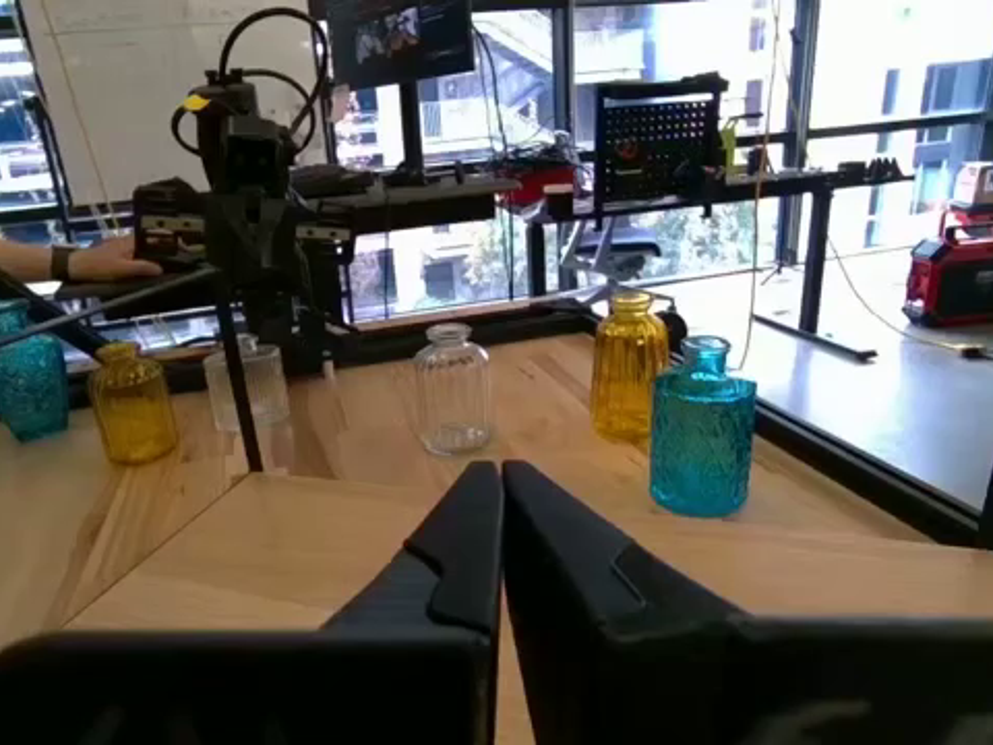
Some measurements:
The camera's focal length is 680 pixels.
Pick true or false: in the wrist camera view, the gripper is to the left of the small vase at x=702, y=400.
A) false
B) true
B

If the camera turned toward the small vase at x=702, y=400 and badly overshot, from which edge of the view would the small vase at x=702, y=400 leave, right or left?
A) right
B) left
B

